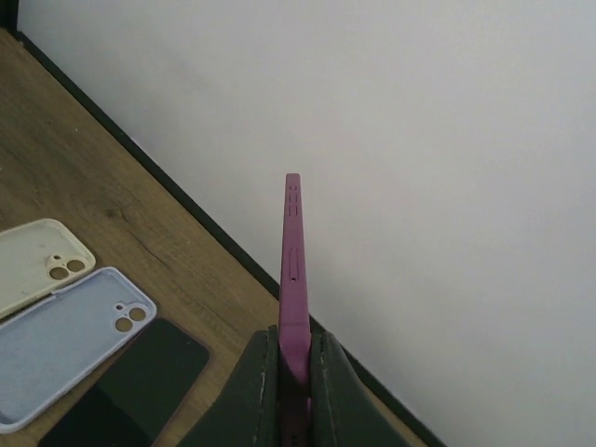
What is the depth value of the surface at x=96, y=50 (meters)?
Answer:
0.533 m
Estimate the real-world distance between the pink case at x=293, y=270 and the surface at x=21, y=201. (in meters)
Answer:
0.401 m
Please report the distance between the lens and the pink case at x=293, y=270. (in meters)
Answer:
0.109 m
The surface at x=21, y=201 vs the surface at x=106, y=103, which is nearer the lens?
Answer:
the surface at x=21, y=201
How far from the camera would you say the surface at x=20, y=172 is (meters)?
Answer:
0.404 m
